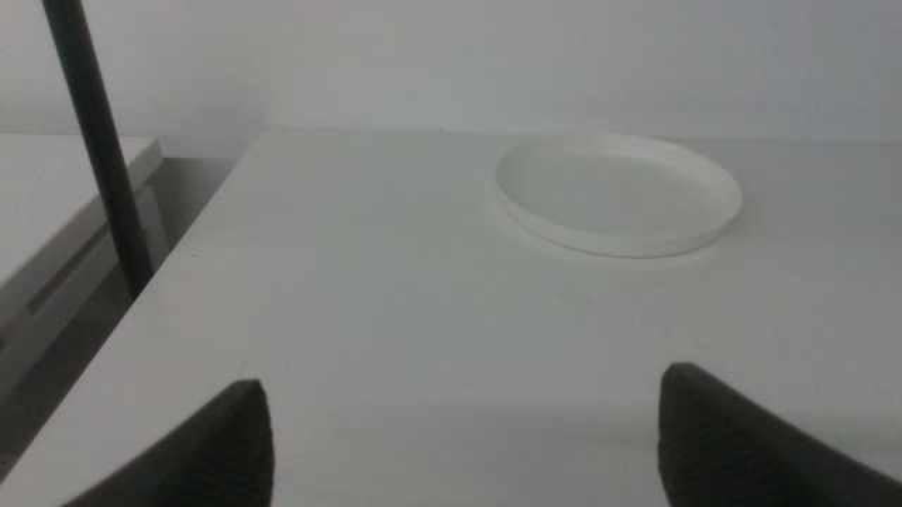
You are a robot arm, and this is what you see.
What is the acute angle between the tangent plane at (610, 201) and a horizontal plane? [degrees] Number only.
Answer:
0
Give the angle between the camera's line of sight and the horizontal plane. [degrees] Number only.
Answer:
32
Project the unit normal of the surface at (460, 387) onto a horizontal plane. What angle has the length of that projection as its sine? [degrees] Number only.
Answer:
0
